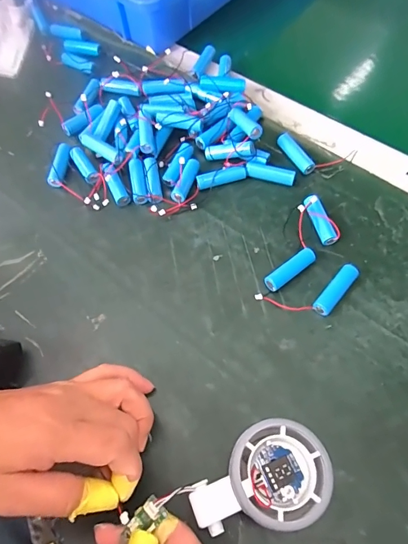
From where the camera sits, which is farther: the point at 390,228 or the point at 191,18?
the point at 191,18

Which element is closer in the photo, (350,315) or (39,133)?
(350,315)

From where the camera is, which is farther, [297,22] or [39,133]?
[297,22]

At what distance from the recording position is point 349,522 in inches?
10.24

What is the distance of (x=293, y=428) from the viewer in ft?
0.795

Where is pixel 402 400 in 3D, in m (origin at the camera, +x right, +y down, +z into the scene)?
(0.149, 0.096, 0.297)

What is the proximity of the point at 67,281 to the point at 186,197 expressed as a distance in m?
0.135

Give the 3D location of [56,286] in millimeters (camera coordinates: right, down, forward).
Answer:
(-131, 13, 352)

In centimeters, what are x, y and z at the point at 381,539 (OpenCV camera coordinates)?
(11.5, 17.3, 25.6)

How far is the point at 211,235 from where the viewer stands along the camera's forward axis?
0.370 meters

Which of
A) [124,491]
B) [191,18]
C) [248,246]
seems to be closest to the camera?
[124,491]

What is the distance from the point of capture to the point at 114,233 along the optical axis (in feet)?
1.222

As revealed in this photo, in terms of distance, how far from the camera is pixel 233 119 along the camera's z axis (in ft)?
1.361

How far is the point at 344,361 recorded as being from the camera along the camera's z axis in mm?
311

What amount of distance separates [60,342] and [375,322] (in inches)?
10.24

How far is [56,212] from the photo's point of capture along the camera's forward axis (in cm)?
39.0

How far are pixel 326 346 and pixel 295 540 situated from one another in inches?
5.33

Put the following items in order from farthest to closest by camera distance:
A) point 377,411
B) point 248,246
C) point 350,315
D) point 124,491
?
point 248,246, point 350,315, point 377,411, point 124,491

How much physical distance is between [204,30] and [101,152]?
0.848 feet

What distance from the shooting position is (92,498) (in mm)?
233

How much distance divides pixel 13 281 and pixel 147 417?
0.181 meters

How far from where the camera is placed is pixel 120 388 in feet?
0.881

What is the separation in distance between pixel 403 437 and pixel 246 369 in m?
0.121
